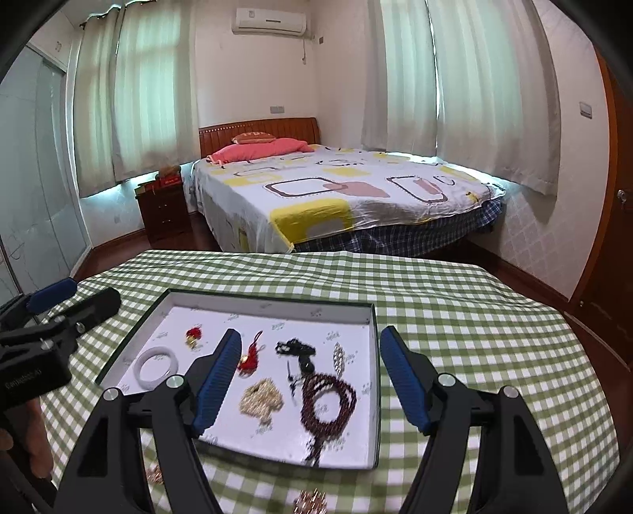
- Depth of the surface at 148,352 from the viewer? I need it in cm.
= 26.7
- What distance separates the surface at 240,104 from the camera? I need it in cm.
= 200.3
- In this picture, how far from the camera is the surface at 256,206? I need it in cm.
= 57.9
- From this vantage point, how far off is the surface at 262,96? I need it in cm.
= 206.5
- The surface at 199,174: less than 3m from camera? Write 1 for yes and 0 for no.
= 1
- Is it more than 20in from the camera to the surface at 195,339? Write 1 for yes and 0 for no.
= 0
